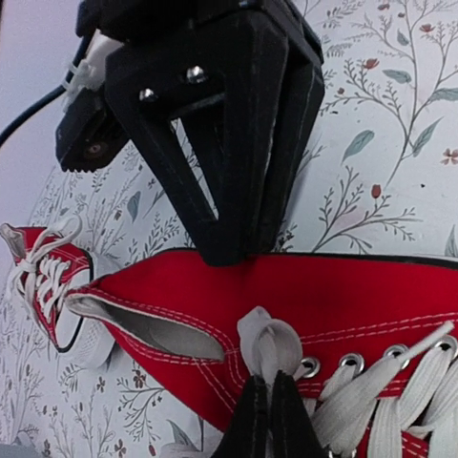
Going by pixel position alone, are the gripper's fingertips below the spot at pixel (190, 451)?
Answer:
nope
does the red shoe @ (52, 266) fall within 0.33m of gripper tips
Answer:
yep
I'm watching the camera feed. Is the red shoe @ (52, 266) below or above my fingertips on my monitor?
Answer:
above
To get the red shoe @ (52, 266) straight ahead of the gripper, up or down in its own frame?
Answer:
down
